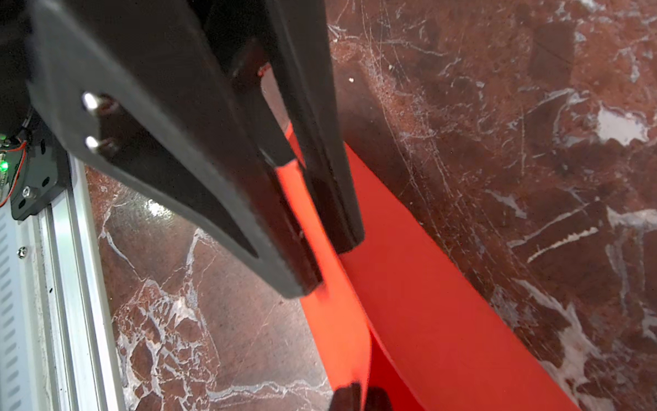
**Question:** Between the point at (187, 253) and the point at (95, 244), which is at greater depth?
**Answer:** point at (95, 244)

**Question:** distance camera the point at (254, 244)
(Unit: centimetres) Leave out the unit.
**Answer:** 9.6

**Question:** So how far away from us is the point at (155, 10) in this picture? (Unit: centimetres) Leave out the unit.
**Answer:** 7.3

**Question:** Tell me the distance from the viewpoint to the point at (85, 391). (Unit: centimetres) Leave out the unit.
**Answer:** 29.3

